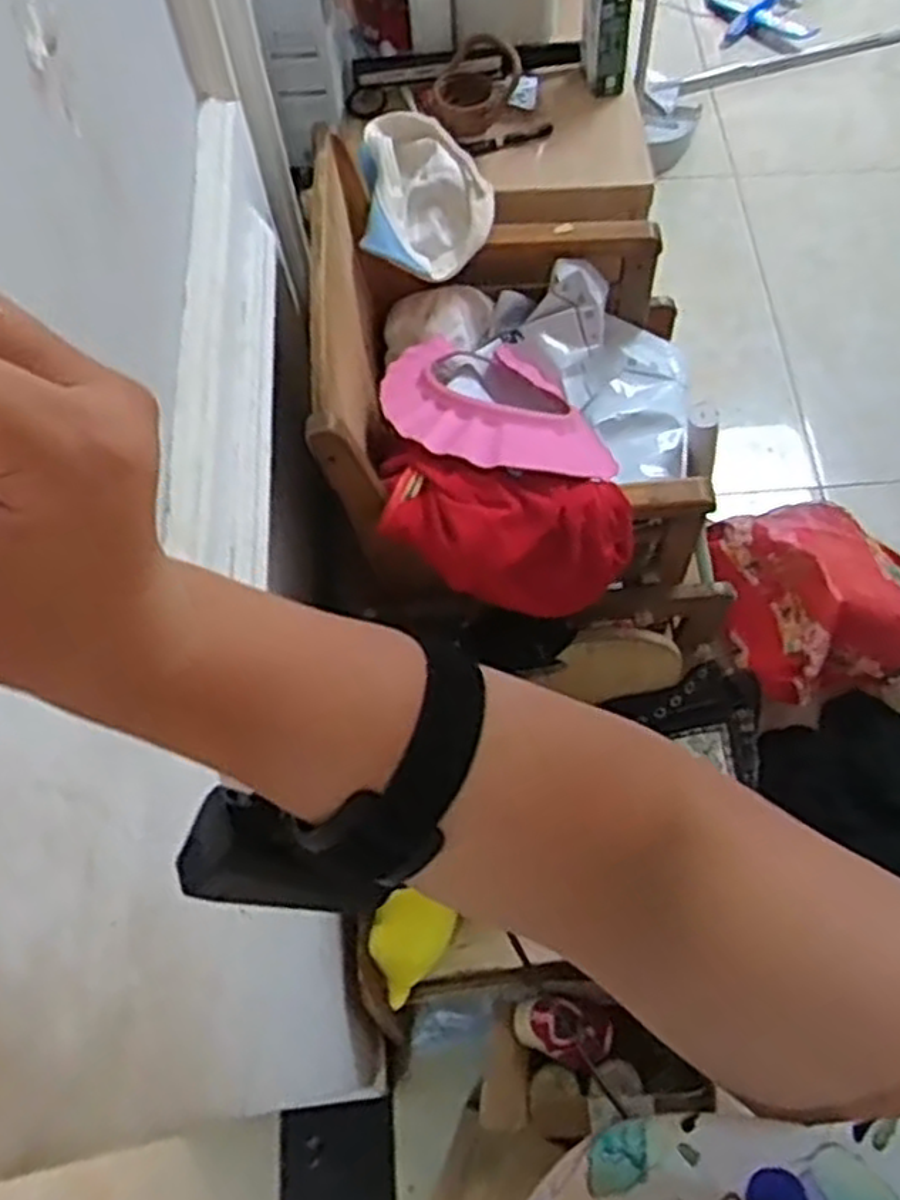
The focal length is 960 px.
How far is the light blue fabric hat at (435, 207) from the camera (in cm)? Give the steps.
Edges: (424, 114), (424, 281)
True size ≈ 18.2 cm
Apparent size = 281 - 114 = 167 px
Depth = focal length × true size / apparent size = 960 × 18.2 / 167 = 104.6 cm
